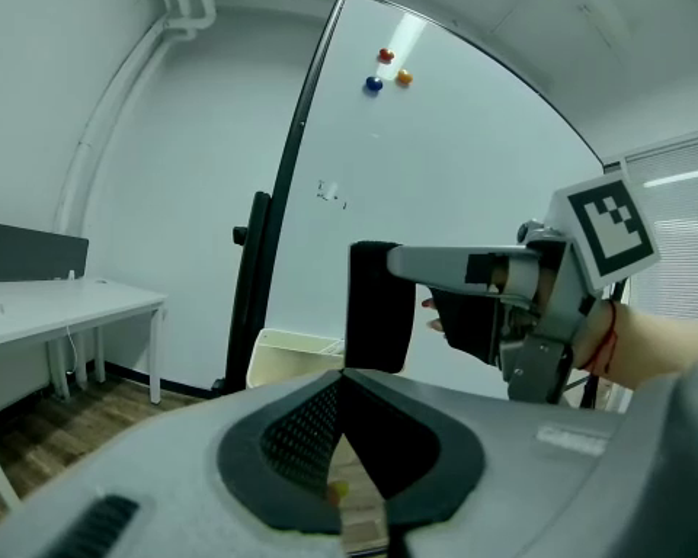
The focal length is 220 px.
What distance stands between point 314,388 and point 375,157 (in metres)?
0.305

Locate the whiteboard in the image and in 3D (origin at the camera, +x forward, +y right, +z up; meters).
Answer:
(445,189), at (0.324, 0.157, 0.142)

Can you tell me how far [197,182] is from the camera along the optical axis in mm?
1142

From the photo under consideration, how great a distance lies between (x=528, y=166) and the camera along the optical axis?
390 mm

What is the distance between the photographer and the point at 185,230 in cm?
115.2

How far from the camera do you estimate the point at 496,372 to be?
37.4 centimetres

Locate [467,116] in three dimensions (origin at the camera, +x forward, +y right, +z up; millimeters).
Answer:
(338, 235, 309)

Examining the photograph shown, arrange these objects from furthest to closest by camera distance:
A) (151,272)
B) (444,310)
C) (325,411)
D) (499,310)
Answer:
(151,272) → (444,310) → (499,310) → (325,411)

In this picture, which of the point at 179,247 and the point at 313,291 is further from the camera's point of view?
the point at 179,247

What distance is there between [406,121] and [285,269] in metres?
0.301

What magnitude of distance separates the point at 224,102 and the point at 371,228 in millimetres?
1688

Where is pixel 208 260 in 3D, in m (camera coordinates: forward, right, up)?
(1.214, -0.875, 0.108)

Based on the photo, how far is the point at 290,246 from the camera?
265 millimetres

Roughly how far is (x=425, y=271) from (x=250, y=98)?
1.792 m

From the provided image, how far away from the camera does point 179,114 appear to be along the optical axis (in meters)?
1.039

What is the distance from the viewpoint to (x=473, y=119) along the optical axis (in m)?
0.342

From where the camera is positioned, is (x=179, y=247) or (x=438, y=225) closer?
(x=438, y=225)

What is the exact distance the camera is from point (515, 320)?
0.498 ft
